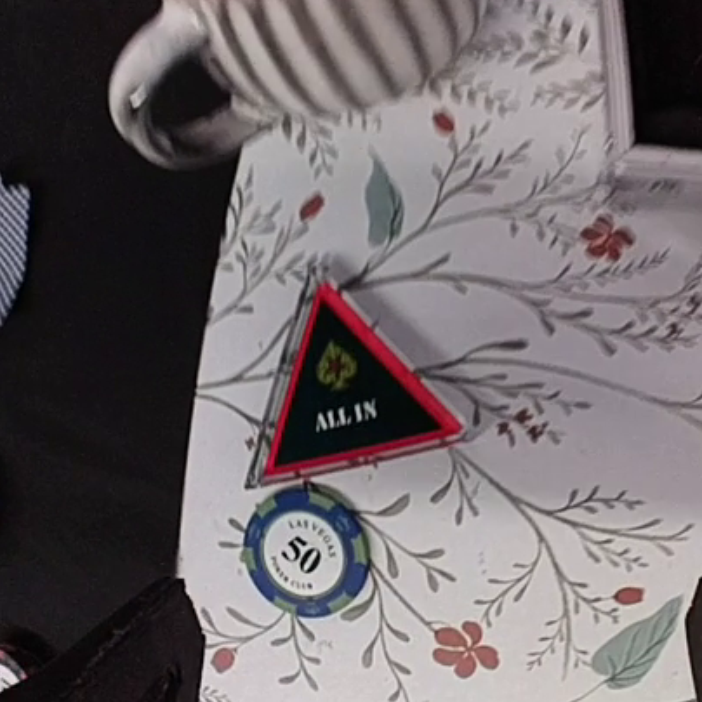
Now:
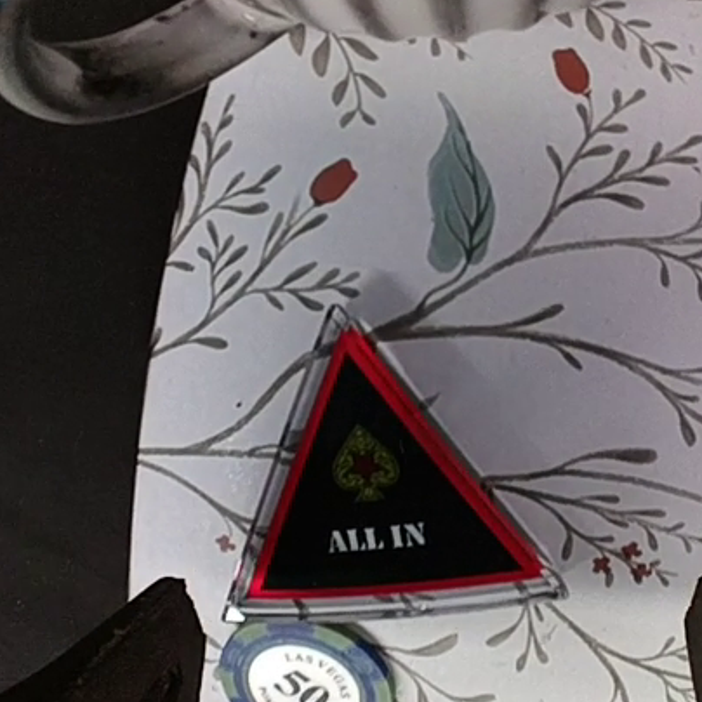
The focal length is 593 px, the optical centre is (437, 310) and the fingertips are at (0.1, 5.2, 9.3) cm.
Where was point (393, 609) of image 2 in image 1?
[361, 472]
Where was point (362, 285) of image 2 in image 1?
[331, 262]
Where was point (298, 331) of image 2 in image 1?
[294, 295]
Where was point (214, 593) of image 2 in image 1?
[242, 480]
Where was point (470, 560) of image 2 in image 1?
[407, 425]
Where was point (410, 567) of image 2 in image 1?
[369, 435]
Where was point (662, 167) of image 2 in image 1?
[505, 164]
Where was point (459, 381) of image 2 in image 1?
[392, 311]
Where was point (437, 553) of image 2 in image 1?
[384, 423]
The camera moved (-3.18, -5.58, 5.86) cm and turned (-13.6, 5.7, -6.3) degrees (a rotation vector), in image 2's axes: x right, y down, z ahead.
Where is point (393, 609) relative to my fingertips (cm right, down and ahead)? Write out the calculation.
In image 1: (361, 472)
Lens distortion: large, but it mostly cancels out here
Corrected for the turn = (361, 472) rotated by (13.6, -5.7, 6.3) degrees = (294, 317)
Disparity in y = 317 - 609 = -292 px
Pixels from centre = 317 - 310 = 7 px
Depth = (focal length × move down - pixels from centre × move ahead) / disparity = (593 × (-5.58) - 7 × 5.86) / (-292) = (-3308.94 - 41.02) / (-292) = -3349.96 / (-292) = 11.5 cm
Right of the camera ≈ -0.9 cm
Down from the camera ≈ 6.3 cm
From the fingertips = (right, down, depth) - fingertips = (-0.9, 6.3, 11.5) - (0.1, 5.2, 9.3) = (-1.0, 1.1, 2.2) cm
Would closing now pinch that exact spot? no
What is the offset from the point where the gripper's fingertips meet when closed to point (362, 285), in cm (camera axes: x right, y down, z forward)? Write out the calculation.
In image 1: (331, 262)
Lens distortion: small
Corrected for the turn = (331, 262) rotated by (13.6, -5.7, 6.3) degrees = (276, 96)
Disparity in y = 96 - 285 = -189 px
Pixels from centre = 96 - 310 = -214 px
Depth = (focal length × move down - pixels from centre × move ahead) / disparity = (593 × (-5.58) - (-214) × 5.86) / (-189) = (-3308.94 - (-1254.04)) / (-189) = -2054.9 / (-189) = 10.9 cm
Right of the camera = (x - centre x) × depth / focal length = (362 - 437) × 10.9 / 593 = -1.4 cm
Down from the camera = (y - centre y) × depth / focal length = (285 - 310) × 10.9 / 593 = -0.5 cm
From the fingertips = (right, down, depth) - fingertips = (-1.4, -0.5, 10.9) - (0.1, 5.2, 9.3) = (-1.5, -5.7, 1.6) cm
Would closing now pinch that exact spot? no
